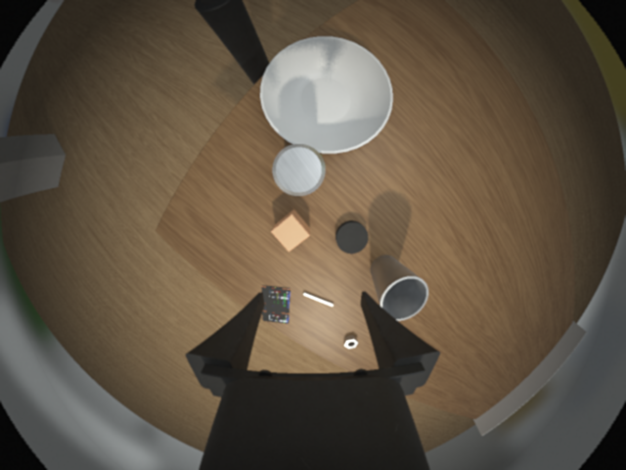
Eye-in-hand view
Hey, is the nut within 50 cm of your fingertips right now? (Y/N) Y
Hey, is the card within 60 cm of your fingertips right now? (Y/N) Y
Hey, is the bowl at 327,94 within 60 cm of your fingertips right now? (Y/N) Y
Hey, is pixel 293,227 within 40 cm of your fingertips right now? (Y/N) Y
